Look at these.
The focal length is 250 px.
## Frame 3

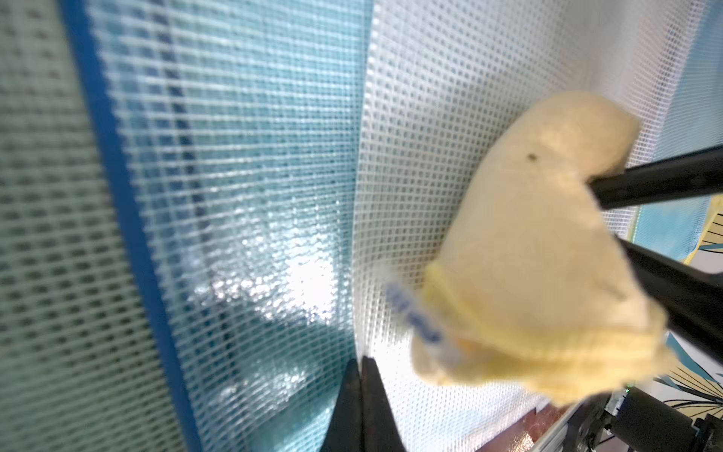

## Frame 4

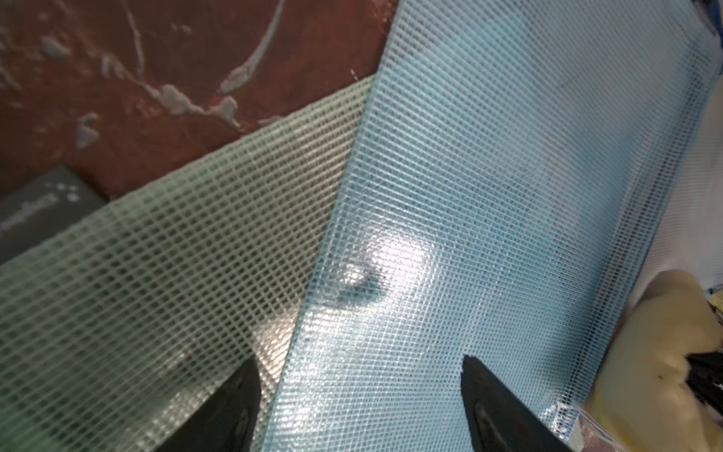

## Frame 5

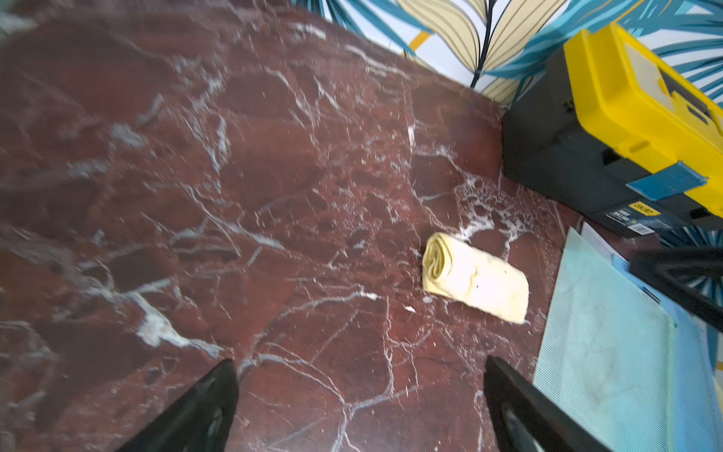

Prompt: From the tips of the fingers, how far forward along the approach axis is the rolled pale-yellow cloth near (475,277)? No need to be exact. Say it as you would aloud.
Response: Eighteen centimetres.

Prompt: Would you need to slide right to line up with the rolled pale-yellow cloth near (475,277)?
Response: Yes.

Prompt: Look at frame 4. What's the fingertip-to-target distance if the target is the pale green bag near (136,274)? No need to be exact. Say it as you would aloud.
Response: Eight centimetres.

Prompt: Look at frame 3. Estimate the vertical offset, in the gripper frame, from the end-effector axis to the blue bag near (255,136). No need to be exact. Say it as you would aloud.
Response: Up by eight centimetres.

